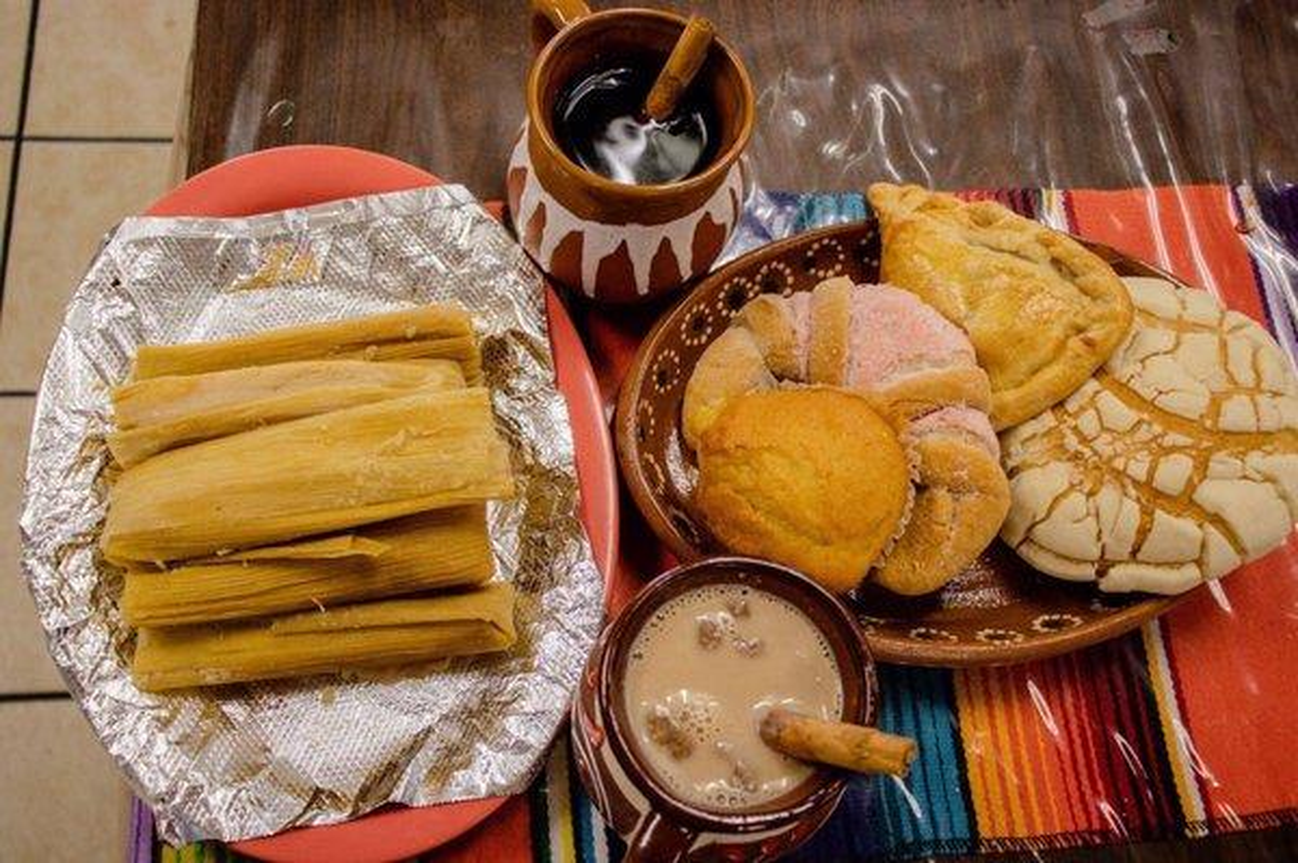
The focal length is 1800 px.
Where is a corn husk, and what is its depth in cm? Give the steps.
Pixel: (308, 479)
Edge pixels: (104, 522), (502, 440)
Span in the image = √((502 - 104)² + (522 - 440)²) = 406 px
Physical span ≈ 16.9 cm
Depth = focal length · physical span / span in the image = 1800 · 16.9 / 406 = 74.9 cm
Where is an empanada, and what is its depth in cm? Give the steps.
Pixel: (1004, 293)
Edge pixels: (870, 187), (1097, 366)
Span in the image = √((1097 - 870)² + (366 - 187)²) = 289 px
Physical span ≈ 12.8 cm
Depth = focal length · physical span / span in the image = 1800 · 12.8 / 289 = 79.7 cm
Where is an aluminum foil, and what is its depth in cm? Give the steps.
Pixel: (314, 719)
Edge pixels: (282, 213), (340, 816)
Span in the image = √((340 - 282)² + (816 - 213)²) = 606 px
Physical span ≈ 26.3 cm
Depth = focal length · physical span / span in the image = 1800 · 26.3 / 606 = 78.1 cm
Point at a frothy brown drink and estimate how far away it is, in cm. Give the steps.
Pixel: (725, 693)
Edge pixels: (689, 803), (760, 591)
Span in the image = √((760 - 689)² + (803 - 591)²) = 224 px
Physical span ≈ 8.7 cm
Depth = focal length · physical span / span in the image = 1800 · 8.7 / 224 = 69.9 cm
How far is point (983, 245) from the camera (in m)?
0.812
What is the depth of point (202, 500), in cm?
74.3
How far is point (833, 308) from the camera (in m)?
0.785
